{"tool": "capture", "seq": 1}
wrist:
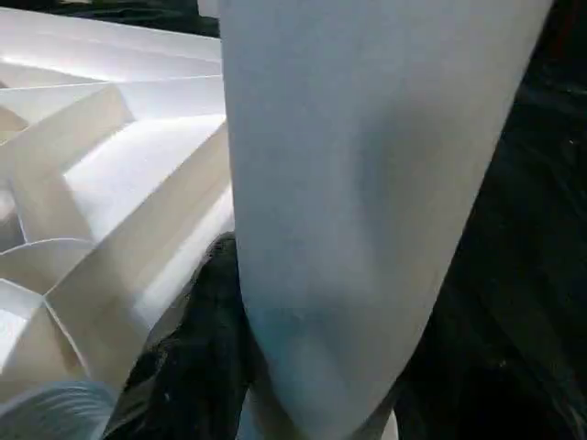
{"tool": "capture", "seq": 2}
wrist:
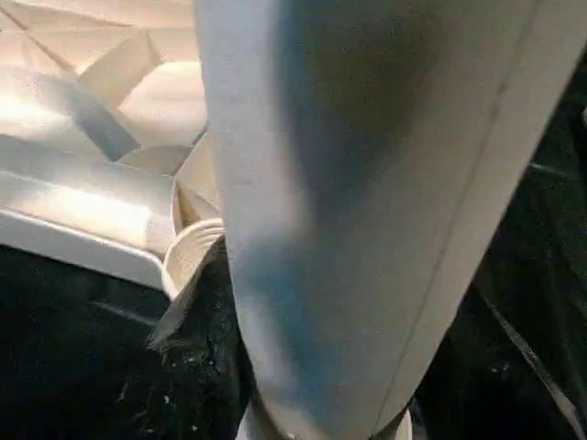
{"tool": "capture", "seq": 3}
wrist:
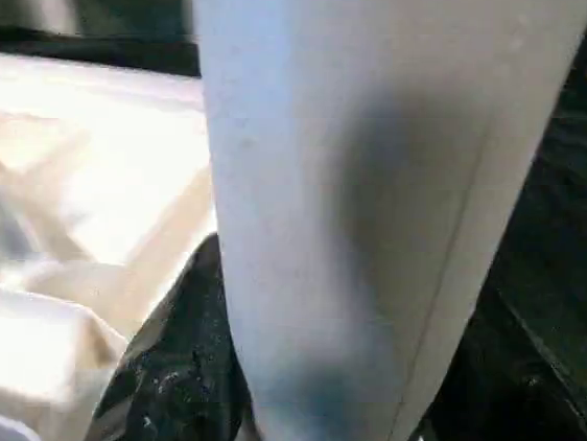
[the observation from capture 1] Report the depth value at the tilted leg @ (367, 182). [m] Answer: Approximately 0.051 m
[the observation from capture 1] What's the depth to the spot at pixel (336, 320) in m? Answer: Approximately 0.063 m
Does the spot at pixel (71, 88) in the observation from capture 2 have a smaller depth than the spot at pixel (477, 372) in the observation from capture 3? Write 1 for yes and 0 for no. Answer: 0
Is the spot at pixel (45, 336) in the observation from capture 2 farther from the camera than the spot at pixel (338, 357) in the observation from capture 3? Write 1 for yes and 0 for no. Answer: 1
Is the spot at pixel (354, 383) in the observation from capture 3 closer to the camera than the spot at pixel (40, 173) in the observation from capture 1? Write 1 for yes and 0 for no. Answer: 1
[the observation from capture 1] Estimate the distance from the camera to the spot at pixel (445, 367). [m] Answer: Approximately 0.066 m
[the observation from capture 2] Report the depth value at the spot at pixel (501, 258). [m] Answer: Approximately 0.263 m
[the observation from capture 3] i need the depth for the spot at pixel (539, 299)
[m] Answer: Approximately 0.281 m
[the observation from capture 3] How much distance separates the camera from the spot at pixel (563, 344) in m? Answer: Approximately 0.250 m
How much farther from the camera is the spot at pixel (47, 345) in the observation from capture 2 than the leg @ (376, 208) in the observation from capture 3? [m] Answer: 0.145 m
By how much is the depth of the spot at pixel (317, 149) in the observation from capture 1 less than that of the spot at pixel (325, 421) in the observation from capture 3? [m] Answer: 0.020 m
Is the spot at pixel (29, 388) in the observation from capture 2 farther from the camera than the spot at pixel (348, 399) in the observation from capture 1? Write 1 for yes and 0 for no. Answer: 1
